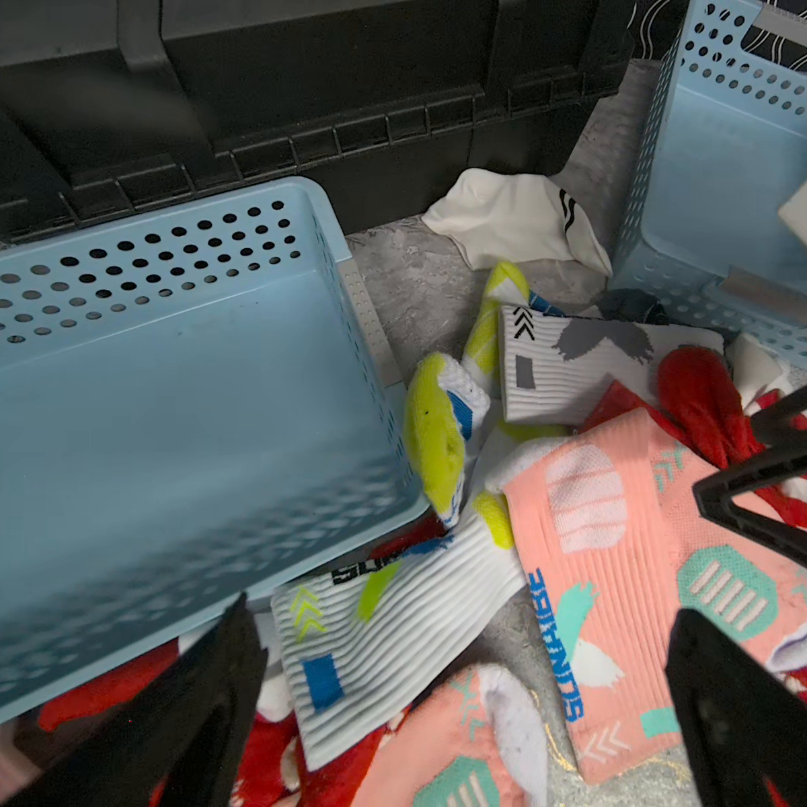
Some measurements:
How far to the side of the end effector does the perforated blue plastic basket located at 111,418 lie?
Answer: It comes to 24cm left.
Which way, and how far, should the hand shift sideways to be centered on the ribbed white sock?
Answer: My estimate is 4cm left.
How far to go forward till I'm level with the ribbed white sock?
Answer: Still 9cm.
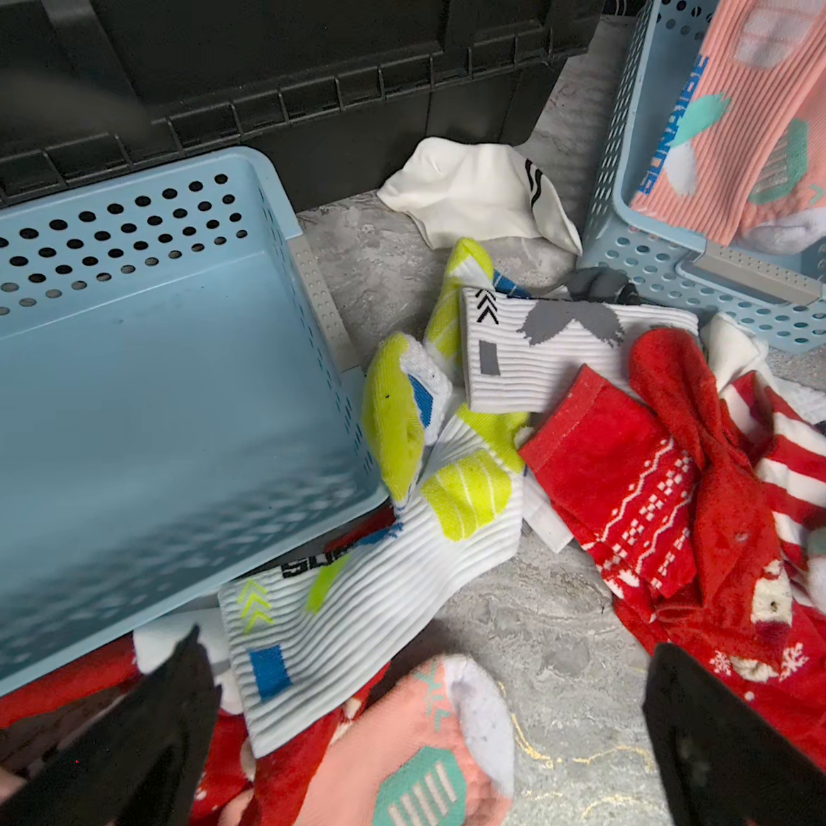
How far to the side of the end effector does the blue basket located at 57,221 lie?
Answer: It comes to 20cm left.
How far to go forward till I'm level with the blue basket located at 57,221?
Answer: Still 21cm.
